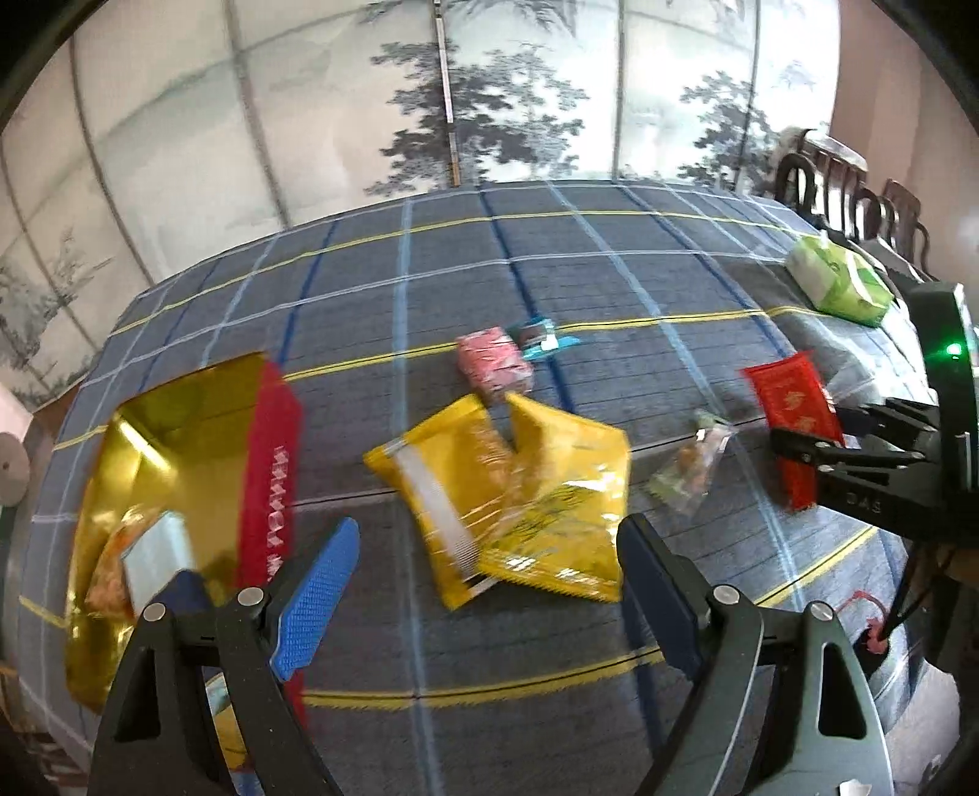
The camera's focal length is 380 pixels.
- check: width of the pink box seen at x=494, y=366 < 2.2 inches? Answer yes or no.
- yes
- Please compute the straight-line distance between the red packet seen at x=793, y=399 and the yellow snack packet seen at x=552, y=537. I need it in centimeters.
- approximately 18.7 centimeters
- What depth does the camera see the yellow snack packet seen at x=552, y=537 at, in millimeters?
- approximately 154 millimeters
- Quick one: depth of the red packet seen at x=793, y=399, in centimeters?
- approximately 18.7 centimeters
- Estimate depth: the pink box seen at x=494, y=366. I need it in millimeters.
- approximately 218 millimeters
